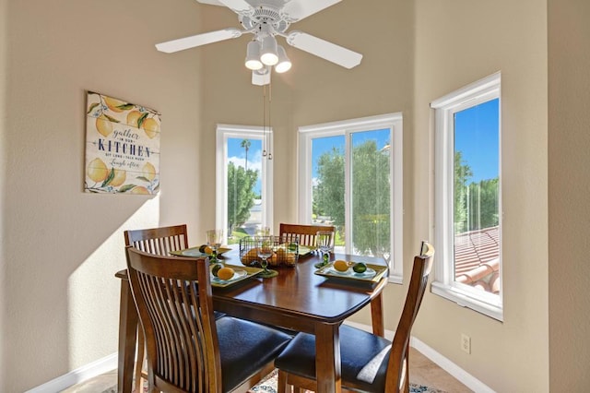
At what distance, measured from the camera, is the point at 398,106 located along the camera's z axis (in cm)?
279

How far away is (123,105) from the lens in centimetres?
242

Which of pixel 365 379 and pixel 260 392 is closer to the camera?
pixel 365 379

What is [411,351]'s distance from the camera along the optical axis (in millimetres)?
2609

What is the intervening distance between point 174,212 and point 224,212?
0.50m

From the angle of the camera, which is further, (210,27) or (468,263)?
(210,27)

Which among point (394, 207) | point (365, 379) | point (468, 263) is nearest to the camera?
point (365, 379)

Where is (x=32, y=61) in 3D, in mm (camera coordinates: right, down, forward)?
(-1584, -815, 1938)

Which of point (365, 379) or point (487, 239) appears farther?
point (487, 239)

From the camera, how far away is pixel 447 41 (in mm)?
2350

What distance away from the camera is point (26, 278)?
6.29 feet

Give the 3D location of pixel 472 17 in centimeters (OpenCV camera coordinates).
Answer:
(118, -119, 214)

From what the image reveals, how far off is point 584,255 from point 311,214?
2.14 metres

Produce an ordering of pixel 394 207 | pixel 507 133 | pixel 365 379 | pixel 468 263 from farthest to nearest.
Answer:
pixel 394 207
pixel 468 263
pixel 507 133
pixel 365 379

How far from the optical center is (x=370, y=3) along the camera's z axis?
9.60ft

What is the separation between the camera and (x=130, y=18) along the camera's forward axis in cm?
251

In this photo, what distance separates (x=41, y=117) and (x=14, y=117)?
0.45ft

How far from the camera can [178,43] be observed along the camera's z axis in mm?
1753

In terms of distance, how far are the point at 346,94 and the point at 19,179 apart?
255 centimetres

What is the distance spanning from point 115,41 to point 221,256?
181 cm

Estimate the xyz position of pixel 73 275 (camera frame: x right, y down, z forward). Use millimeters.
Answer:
(-1486, 528, 2150)

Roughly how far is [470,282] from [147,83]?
293 centimetres

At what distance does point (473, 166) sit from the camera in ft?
7.51
